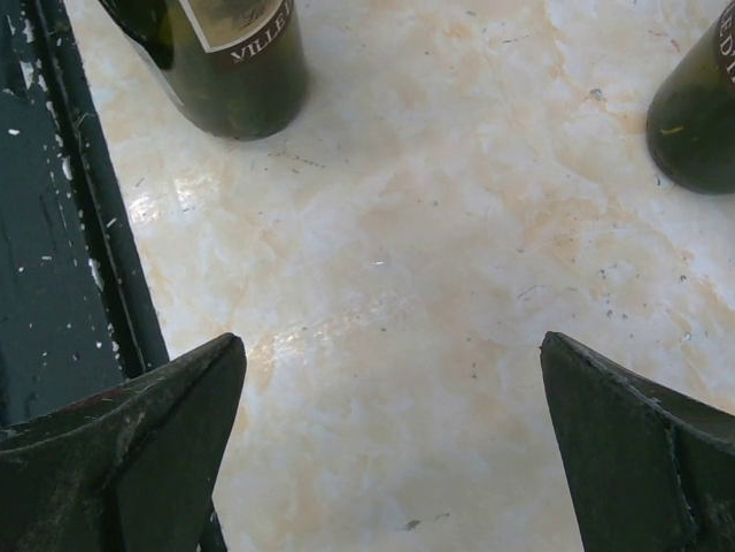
[request] Depth reading at point (184,217) (centimeters)?
[reply] 27.3 cm
[request] Depth order question: does point (518,25) come after point (500,408) going away from the camera?
[reply] yes
[request] What distance separates point (404,171) from point (270,309) (centimeters)?
[reply] 10.1 cm
[request] Quick one: point (137,257) or point (424,443), which is farther out from the camera?
[reply] point (137,257)
[request] Report the depth value at point (404,171). Give it in centimeters.
[reply] 26.7 cm
[request] Give me the range from the camera to point (270,309). Give it in centimeters.
[reply] 25.8 cm
